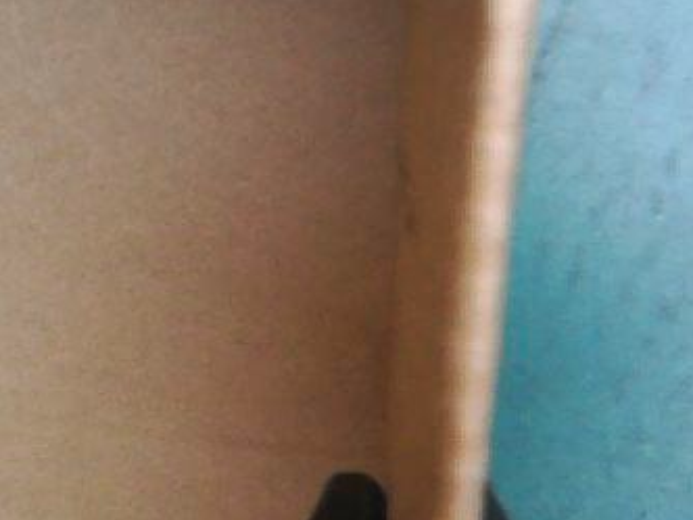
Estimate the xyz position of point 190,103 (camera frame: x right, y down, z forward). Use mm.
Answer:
(-24, -25, 164)

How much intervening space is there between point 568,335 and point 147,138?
75 mm

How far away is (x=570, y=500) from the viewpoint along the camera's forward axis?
17.3 cm

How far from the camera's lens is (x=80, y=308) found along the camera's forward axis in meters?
0.172

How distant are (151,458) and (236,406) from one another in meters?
0.017

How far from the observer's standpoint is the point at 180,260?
0.169 m

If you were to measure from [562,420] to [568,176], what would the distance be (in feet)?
0.134

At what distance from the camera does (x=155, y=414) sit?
0.174 metres

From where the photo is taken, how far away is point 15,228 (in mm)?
170

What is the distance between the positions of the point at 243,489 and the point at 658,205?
83 mm

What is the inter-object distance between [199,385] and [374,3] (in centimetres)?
6.8

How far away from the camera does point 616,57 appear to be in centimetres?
16.0

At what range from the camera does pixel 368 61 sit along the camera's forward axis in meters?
0.160

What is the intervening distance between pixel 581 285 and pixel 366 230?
3.6 centimetres

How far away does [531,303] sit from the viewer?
0.168 meters

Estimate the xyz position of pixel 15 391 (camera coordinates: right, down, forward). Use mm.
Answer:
(-55, 22, 175)

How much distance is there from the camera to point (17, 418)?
0.176m

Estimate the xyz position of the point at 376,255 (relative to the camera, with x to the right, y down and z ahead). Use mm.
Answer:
(5, -1, 166)
